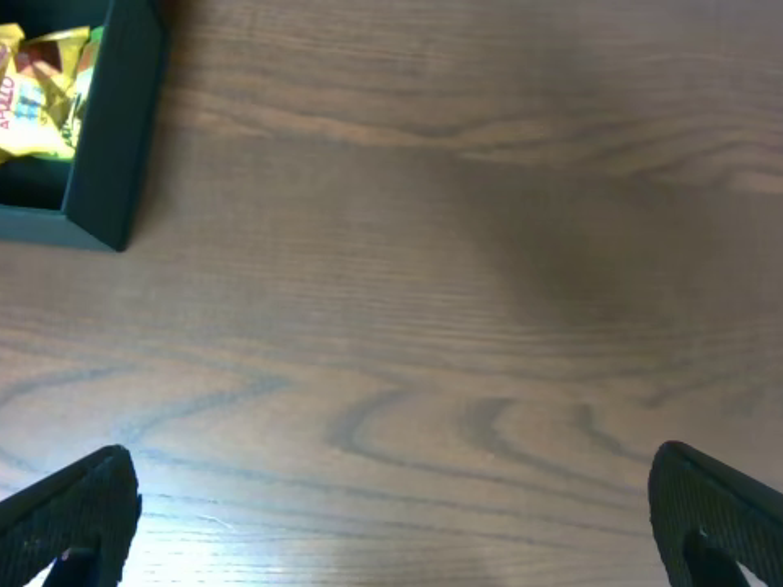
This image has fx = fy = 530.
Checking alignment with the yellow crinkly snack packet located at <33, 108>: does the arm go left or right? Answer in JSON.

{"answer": "left"}

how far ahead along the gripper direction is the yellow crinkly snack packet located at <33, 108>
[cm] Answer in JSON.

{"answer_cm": 28.8}

